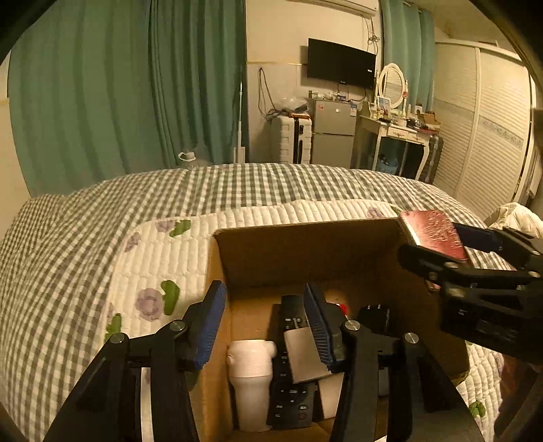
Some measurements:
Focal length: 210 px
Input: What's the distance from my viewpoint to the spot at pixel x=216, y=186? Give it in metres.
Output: 0.416
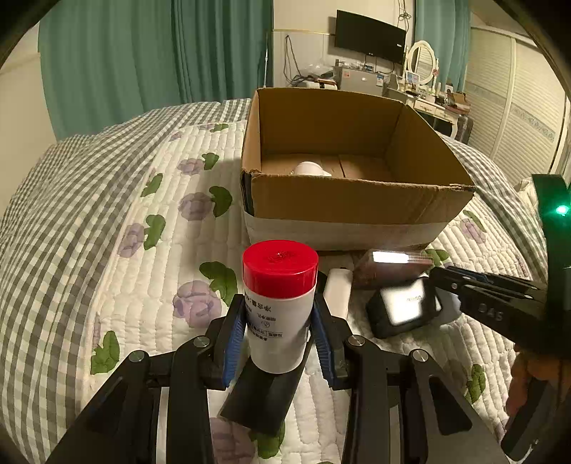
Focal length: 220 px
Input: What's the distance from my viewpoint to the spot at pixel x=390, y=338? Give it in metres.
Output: 0.170
